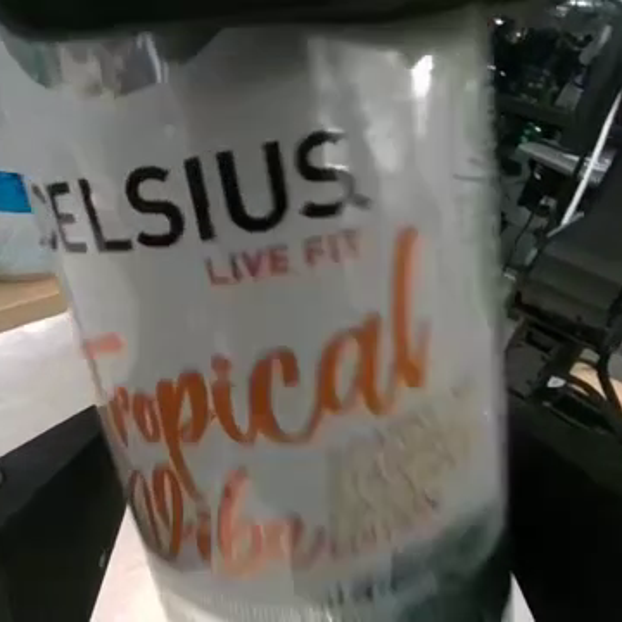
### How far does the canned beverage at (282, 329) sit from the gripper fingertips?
56 mm.

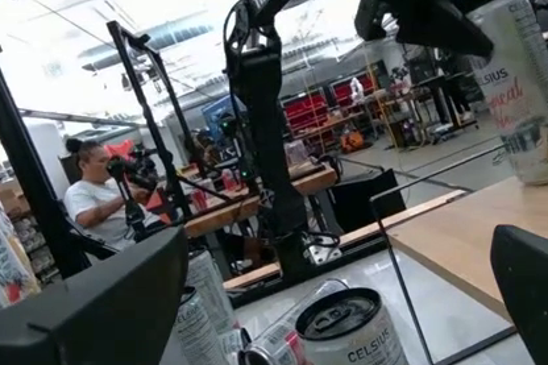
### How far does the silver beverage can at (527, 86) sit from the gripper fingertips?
308 mm.

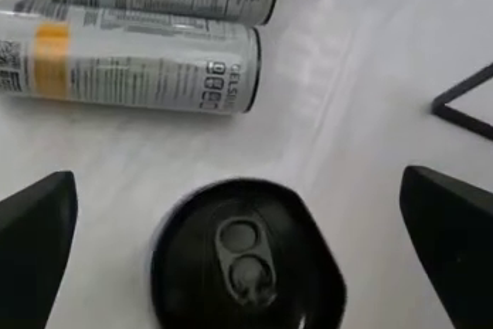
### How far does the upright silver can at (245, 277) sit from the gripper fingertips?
26 mm.

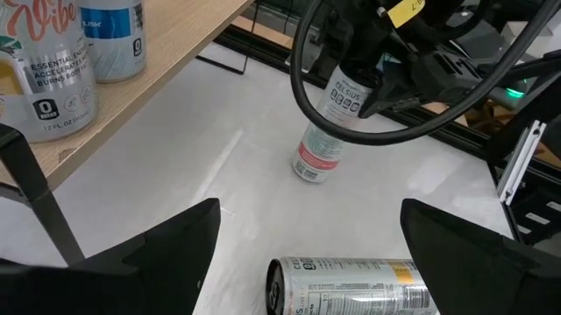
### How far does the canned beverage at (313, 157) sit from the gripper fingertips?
242 mm.

